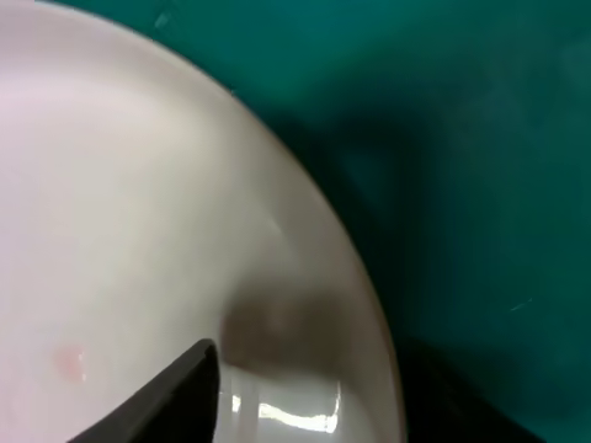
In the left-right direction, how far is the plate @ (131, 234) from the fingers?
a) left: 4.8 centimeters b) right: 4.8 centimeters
a
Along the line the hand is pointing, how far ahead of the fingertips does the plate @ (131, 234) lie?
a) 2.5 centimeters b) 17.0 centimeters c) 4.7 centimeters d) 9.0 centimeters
a
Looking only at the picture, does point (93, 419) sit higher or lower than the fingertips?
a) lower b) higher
a
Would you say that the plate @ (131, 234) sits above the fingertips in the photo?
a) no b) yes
b
